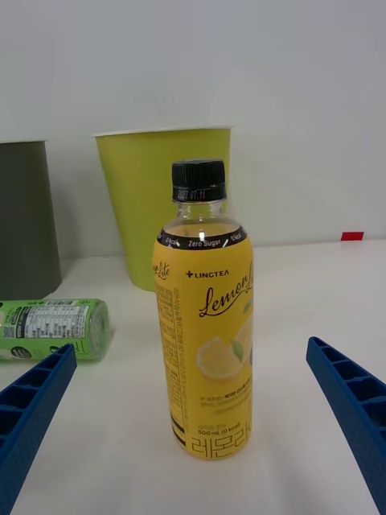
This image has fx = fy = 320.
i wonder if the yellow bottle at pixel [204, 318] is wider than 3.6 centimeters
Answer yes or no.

Yes.

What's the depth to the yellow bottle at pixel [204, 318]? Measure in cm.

18.1 centimeters.

